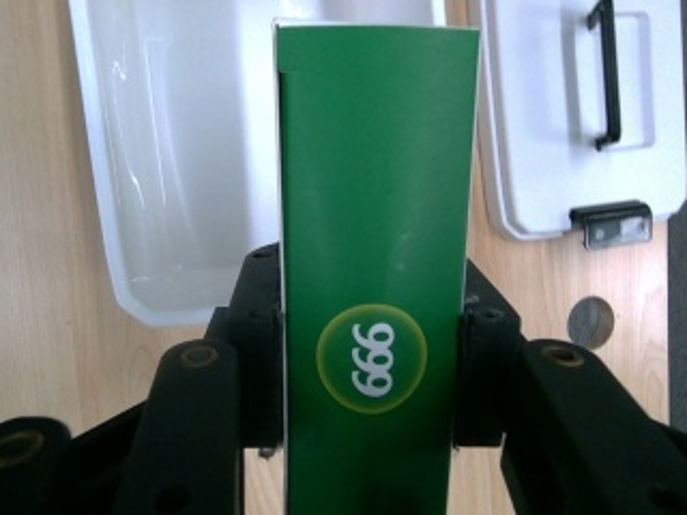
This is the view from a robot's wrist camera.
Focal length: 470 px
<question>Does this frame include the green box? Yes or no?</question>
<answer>yes</answer>
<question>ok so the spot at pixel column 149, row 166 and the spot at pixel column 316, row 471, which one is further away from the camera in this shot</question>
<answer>The spot at pixel column 149, row 166 is the more distant one.</answer>
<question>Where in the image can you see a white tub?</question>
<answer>column 172, row 129</answer>
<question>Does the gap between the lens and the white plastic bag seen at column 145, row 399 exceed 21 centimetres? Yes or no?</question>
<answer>I can't find the white plastic bag in this picture.</answer>
